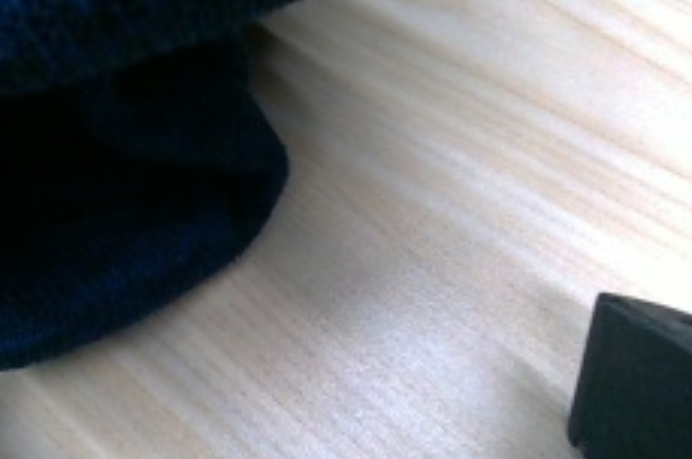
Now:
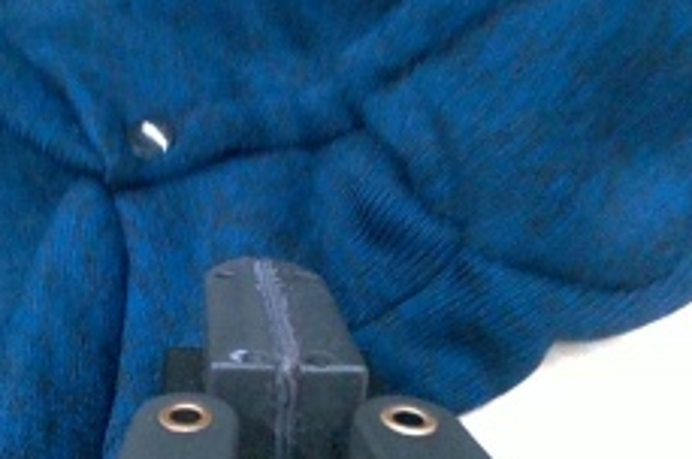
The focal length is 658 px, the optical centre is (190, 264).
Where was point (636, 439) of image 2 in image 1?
out of view
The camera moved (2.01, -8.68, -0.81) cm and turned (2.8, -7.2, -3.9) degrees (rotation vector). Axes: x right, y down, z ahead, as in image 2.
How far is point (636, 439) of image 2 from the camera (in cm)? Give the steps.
Same point in image 1: out of view, so can't triangulate
Depth ≈ 13.9 cm
